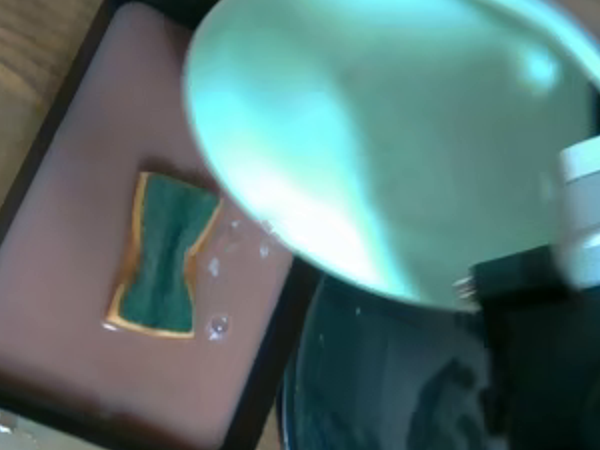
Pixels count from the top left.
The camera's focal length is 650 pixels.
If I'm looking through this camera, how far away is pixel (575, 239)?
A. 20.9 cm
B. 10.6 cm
B
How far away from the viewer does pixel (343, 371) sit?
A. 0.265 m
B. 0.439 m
B
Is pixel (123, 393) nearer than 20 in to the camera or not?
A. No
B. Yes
B
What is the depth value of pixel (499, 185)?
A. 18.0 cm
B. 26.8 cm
B
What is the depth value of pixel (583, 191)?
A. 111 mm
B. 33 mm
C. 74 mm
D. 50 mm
A
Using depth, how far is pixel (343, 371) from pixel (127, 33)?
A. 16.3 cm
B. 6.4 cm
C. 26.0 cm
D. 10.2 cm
C
